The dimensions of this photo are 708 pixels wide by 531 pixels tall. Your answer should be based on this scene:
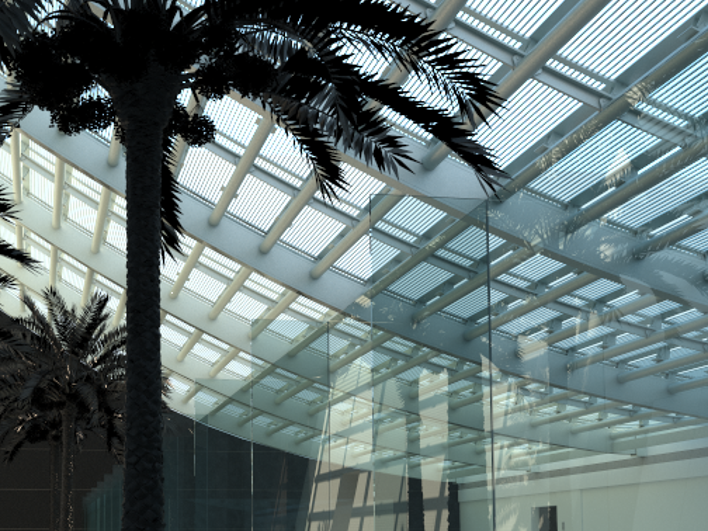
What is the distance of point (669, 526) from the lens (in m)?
3.64

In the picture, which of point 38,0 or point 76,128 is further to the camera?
point 76,128

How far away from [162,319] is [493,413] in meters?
24.1

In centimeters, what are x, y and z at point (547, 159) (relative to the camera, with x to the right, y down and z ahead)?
(71, -38, 469)

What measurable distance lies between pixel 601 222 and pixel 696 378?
0.81 metres

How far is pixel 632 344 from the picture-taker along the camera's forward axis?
395 cm

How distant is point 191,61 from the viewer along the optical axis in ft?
28.8

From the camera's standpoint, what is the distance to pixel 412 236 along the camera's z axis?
5.16m

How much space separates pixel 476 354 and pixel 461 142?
4.08m

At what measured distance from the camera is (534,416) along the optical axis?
4654 mm

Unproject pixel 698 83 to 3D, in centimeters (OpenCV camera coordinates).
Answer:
(98, -51, 368)

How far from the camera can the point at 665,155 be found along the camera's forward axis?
12.6ft

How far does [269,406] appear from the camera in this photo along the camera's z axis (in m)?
7.73

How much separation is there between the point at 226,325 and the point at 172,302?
4.19 feet

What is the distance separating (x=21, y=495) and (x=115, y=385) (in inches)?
464

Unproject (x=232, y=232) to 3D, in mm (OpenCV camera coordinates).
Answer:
(-2037, -537, 20580)

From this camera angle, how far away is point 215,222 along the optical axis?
66.6 feet

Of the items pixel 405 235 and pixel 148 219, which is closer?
pixel 405 235

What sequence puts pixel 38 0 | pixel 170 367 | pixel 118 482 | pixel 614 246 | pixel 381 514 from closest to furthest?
pixel 614 246 → pixel 381 514 → pixel 38 0 → pixel 118 482 → pixel 170 367

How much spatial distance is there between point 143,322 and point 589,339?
14.8ft

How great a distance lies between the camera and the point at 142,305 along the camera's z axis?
26.9 ft

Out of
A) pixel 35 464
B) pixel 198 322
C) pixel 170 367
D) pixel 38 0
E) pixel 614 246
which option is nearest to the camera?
pixel 614 246
